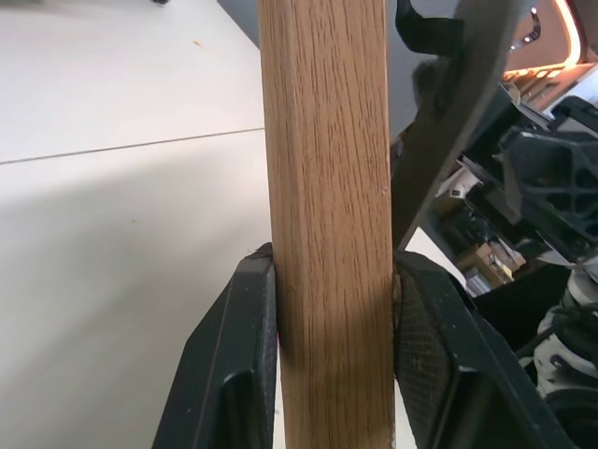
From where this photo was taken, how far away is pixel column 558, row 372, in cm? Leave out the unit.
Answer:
28.5
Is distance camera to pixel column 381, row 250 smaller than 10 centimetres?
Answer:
yes
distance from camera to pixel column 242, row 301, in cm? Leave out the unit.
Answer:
7.2
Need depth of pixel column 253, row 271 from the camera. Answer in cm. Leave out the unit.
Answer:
8.3
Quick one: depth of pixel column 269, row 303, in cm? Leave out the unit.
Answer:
7.8
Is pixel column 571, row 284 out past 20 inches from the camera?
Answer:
no
